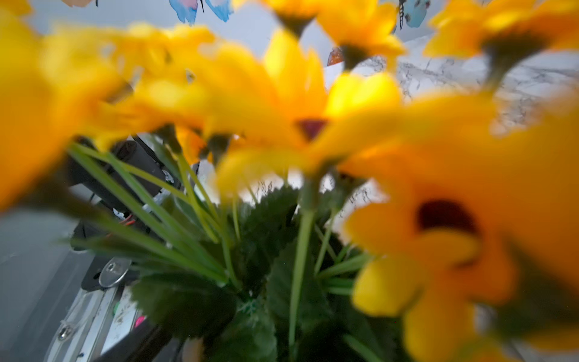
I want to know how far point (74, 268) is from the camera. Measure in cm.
Roughly 19.8cm from the viewpoint.
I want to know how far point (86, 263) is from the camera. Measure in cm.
Roughly 20.2cm from the viewpoint.
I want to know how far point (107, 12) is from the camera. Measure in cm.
Roughly 36.7cm from the viewpoint.
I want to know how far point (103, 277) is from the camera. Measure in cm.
Roughly 18.7cm from the viewpoint.
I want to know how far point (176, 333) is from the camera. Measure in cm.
Roughly 7.0cm from the viewpoint.
